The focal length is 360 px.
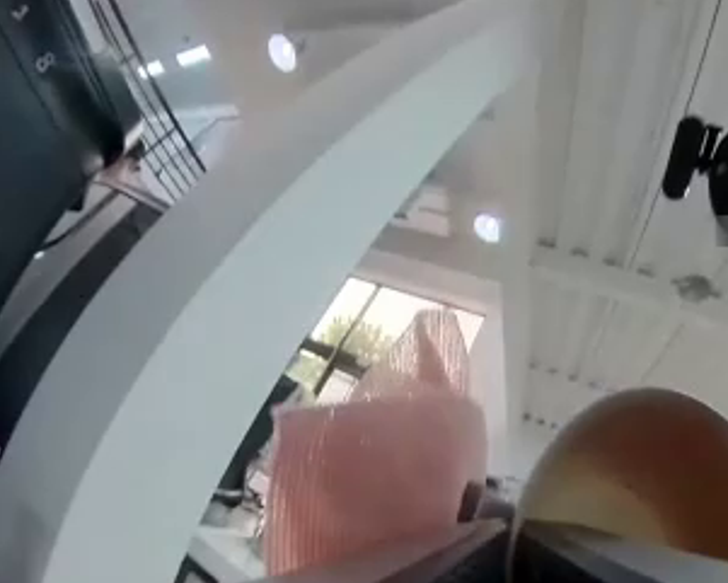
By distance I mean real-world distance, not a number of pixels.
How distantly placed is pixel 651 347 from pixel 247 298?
2947 millimetres

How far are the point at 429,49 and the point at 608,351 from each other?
9.411 feet

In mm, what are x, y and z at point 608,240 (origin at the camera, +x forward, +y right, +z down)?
(1911, 1459, -365)

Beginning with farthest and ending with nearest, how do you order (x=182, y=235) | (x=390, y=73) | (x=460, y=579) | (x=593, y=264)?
(x=593, y=264), (x=390, y=73), (x=182, y=235), (x=460, y=579)

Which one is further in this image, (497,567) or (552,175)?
(552,175)

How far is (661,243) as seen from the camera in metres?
1.660

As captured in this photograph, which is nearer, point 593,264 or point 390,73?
point 390,73

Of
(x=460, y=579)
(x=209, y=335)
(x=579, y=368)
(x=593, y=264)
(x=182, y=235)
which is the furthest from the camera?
(x=579, y=368)

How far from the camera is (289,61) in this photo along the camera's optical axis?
15.282 feet

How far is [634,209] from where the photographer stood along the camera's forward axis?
1.645m

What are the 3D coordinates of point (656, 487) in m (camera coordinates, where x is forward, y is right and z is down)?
(0.097, 0.108, 0.077)

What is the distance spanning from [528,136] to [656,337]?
1.902m

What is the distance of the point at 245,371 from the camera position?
21.08 inches

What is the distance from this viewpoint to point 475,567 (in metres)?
0.074

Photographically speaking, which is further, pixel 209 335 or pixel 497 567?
pixel 209 335

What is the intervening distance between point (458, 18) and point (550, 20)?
1.752 ft

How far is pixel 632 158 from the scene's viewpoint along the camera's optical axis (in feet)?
4.812

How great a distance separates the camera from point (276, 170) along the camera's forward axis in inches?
22.61

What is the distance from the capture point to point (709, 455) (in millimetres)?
87

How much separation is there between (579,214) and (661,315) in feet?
2.881

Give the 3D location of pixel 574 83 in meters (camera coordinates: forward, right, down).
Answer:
(1.425, 0.887, -1.023)

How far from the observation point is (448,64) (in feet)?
2.417

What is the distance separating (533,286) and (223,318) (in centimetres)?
248.4
